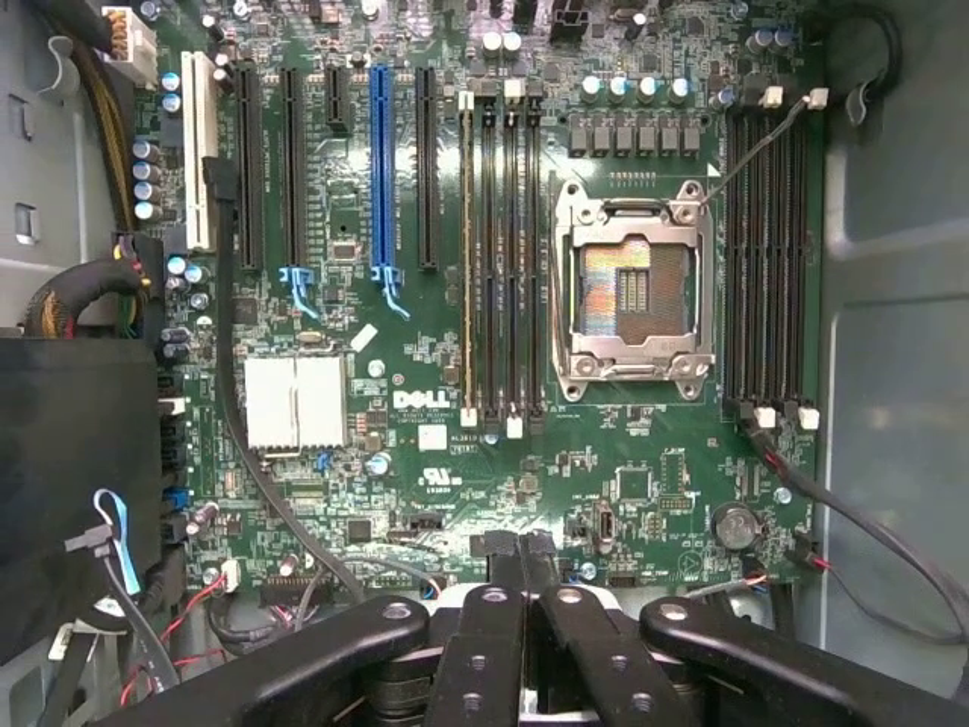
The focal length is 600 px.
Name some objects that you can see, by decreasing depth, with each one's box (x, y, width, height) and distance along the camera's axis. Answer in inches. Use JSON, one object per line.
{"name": "black cable", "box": [768, 583, 28, 58], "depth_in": 12.2}
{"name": "black cable", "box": [704, 591, 32, 25], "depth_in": 12.0}
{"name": "black cable", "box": [206, 597, 77, 48], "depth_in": 11.4}
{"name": "green computer motherboard", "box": [151, 0, 673, 588], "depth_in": 11.0}
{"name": "white heat sink", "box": [245, 357, 102, 93], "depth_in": 10.9}
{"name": "black cable", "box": [203, 158, 162, 445], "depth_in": 10.2}
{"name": "black cable", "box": [35, 633, 62, 94], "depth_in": 9.1}
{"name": "black cable", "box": [825, 566, 142, 81], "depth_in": 8.4}
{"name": "black cable", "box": [101, 557, 79, 135], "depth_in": 7.5}

